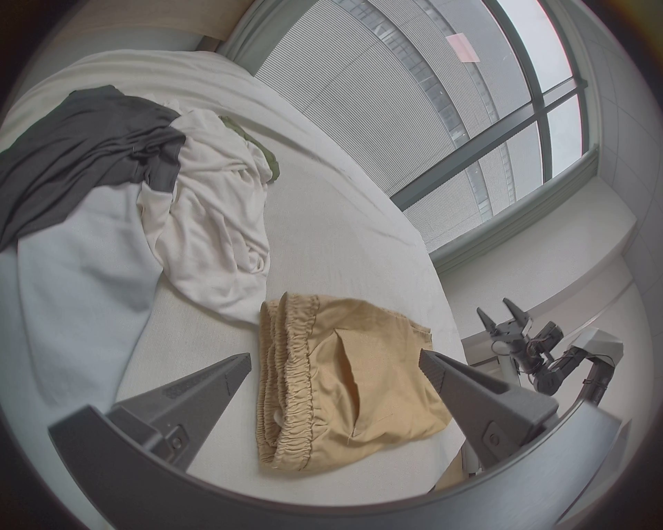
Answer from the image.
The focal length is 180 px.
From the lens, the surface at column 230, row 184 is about 162 mm away.
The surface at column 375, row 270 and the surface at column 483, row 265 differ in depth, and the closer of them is the surface at column 375, row 270.
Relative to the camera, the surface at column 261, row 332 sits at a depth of 154 mm.
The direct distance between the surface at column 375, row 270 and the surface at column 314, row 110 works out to 1038 mm.
